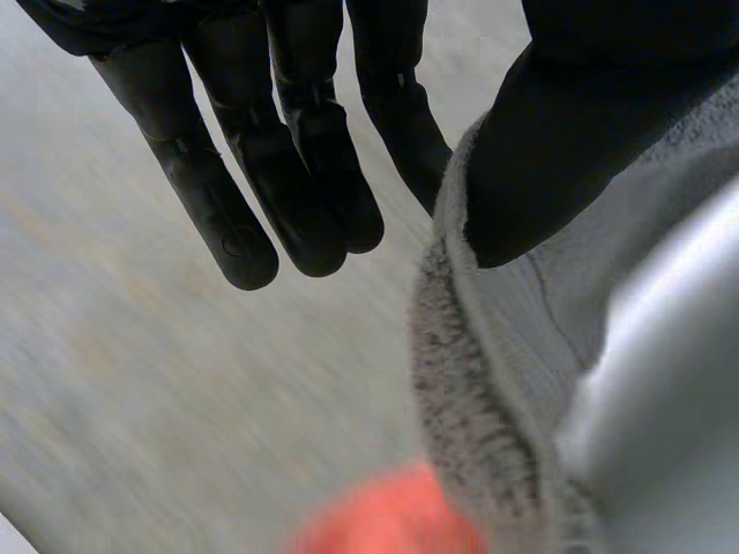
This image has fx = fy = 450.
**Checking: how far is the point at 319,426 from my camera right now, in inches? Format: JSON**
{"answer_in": 21.7}

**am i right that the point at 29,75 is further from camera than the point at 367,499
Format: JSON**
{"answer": true}

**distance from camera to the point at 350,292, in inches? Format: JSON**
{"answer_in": 22.5}

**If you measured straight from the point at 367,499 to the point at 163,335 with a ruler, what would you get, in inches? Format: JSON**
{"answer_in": 13.0}

